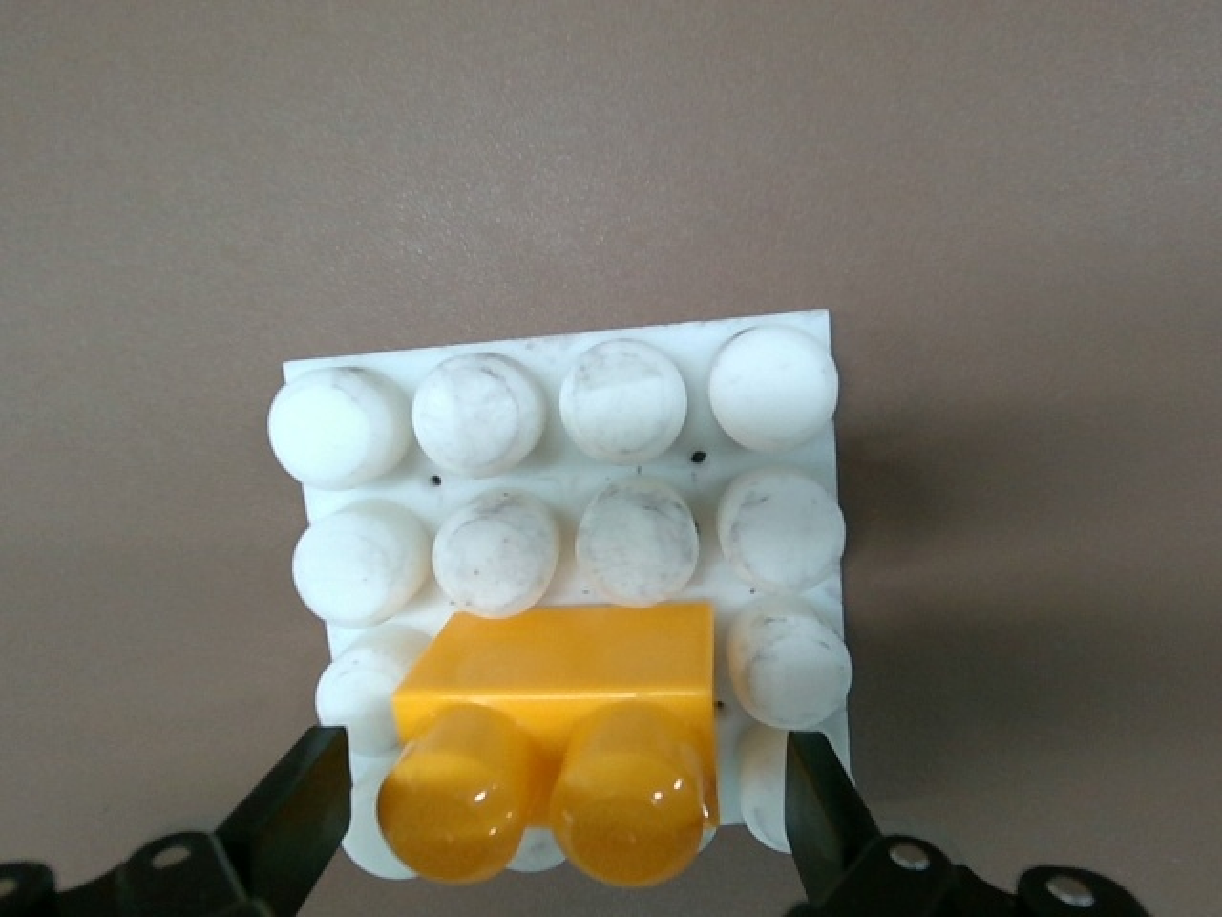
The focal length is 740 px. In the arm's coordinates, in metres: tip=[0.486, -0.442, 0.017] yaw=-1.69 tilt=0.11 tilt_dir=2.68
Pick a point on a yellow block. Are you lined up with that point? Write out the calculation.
Yellow block: at (558, 717)
Going straight down, the gripper lands at: (570, 746)
Error right in the image ≈ 0.000 m
Error up in the image ≈ 0.018 m
Image right, in the arm's axes = (cos(yaw), sin(yaw)) = (cos(-1.69), sin(-1.69)) = (-0.119, -0.993)
Image up, in the arm's axes = (-sin(yaw), cos(yaw)) = (0.993, -0.119)
Move = error right × image right + error up × image up = 0.000 × (-0.119, -0.993) + 0.018 × (0.993, -0.119) = (0.018, -0.002) m
New position = tip + move = (0.486, -0.442) + (0.018, -0.002) = (0.504, -0.444) m
Distance to move = √(0.018² + (-0.002)²) = 0.018 m
Lined up (within 0.02 m)? 0.018 < 0.02, so yes
